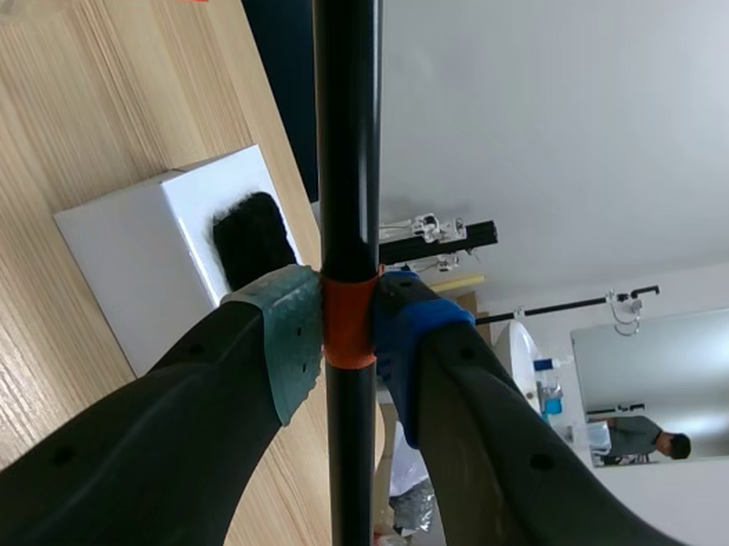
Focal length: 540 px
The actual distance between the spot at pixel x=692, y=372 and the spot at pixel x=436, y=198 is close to 1429 mm.
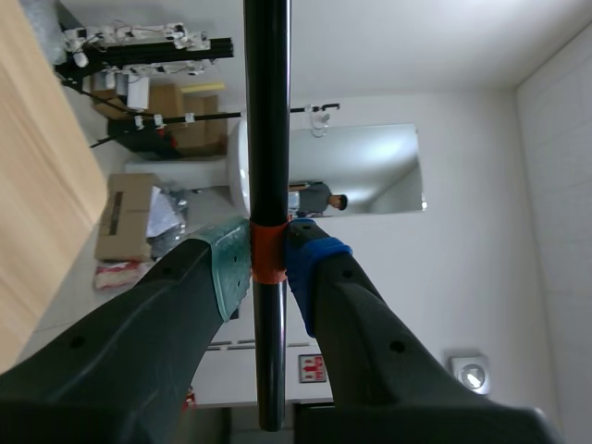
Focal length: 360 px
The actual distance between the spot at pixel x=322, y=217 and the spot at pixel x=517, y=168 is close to 1411 mm.
